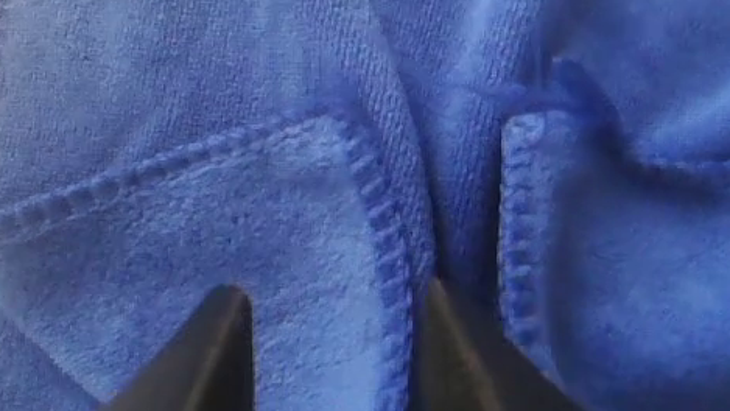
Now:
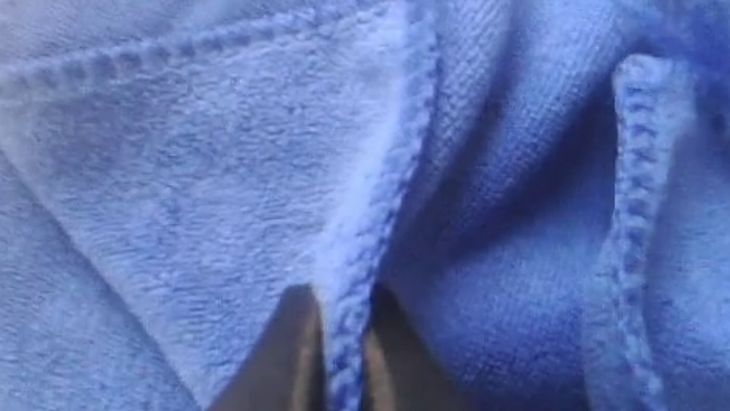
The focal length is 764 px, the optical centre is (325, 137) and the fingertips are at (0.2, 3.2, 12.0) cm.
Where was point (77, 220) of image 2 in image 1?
[54, 344]
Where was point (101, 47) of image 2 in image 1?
[56, 187]
